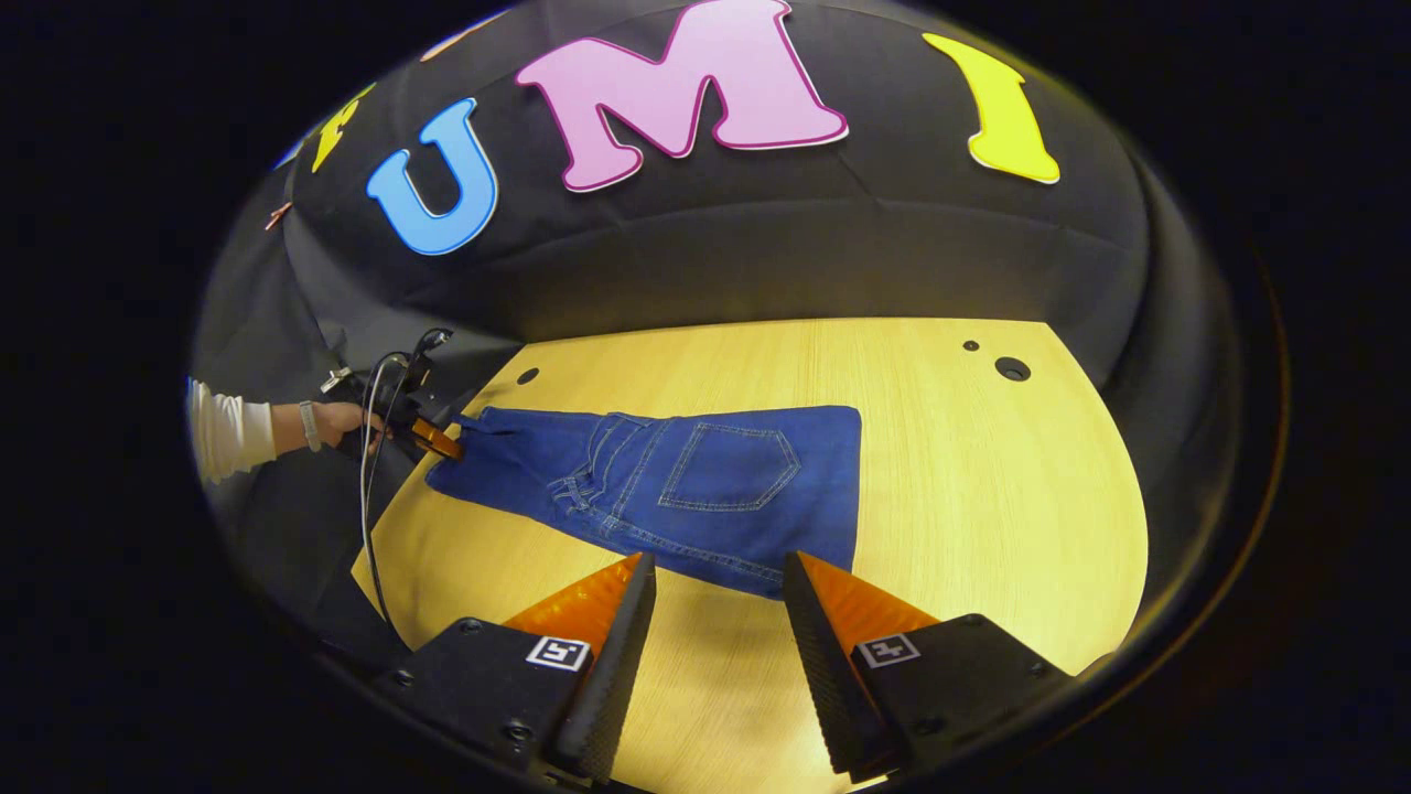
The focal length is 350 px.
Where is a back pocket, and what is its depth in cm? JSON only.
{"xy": [726, 469], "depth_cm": 36.1}
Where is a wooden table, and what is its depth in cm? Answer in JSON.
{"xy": [970, 507], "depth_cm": 25.5}
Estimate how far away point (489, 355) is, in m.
0.78
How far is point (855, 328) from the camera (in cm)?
52.1
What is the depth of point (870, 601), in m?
0.10
